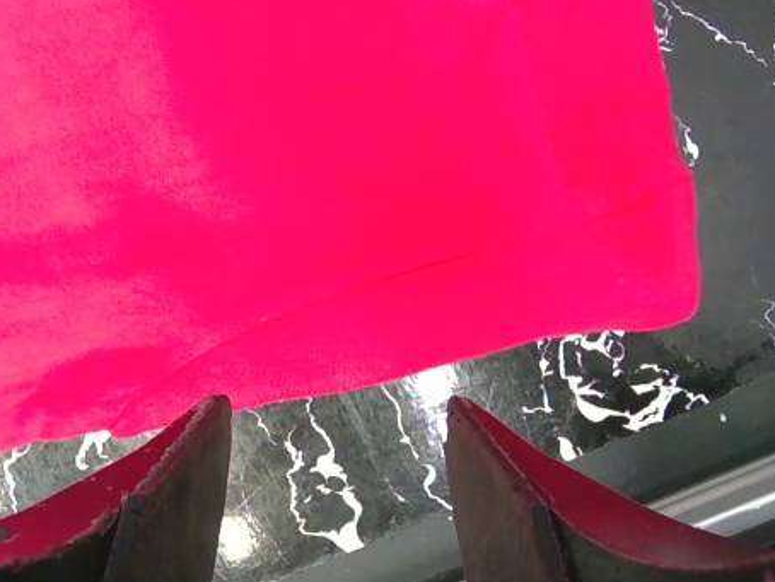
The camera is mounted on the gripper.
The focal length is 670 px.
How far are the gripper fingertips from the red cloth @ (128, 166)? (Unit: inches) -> approximately 4.3 inches
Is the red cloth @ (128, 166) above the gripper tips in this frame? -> yes
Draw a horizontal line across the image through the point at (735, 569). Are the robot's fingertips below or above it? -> above
